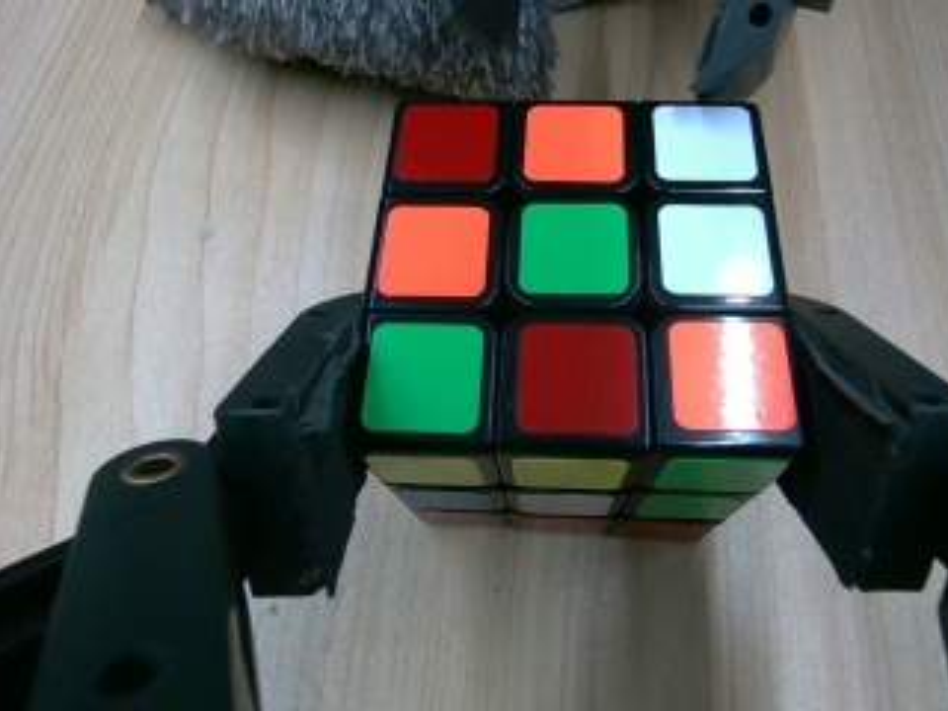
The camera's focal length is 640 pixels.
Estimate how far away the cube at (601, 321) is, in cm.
7.5
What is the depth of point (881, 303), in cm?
14.4
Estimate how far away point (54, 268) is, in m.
0.16
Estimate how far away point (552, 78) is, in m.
0.17
